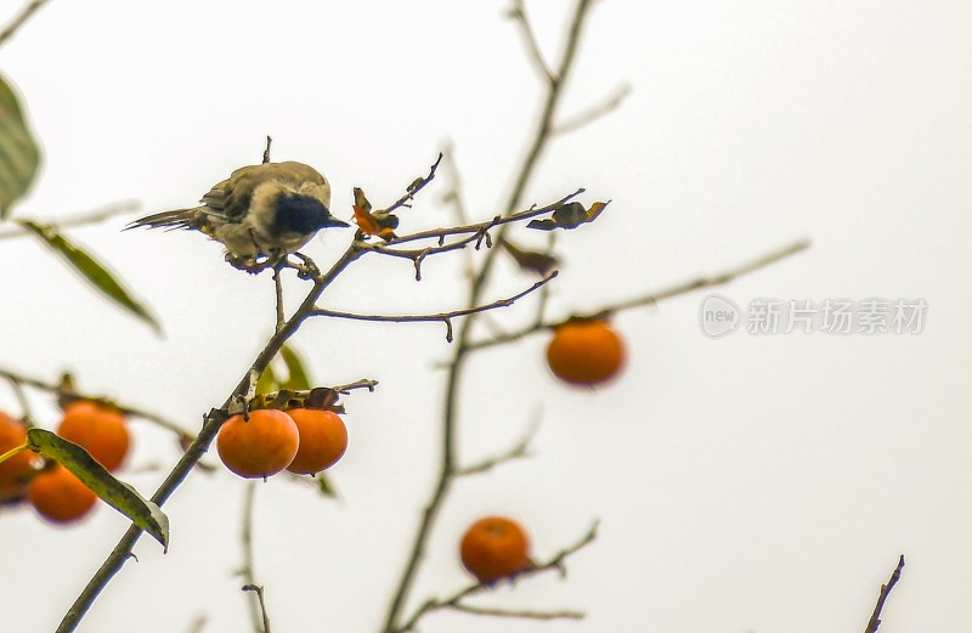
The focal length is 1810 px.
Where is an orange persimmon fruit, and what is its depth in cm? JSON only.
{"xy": [258, 444], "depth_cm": 115.0}
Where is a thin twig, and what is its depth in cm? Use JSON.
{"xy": [202, 445], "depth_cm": 106.6}
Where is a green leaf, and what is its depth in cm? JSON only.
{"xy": [102, 482], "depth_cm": 105.0}
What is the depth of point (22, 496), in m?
1.452
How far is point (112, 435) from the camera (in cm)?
153.2
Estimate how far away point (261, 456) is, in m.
1.157
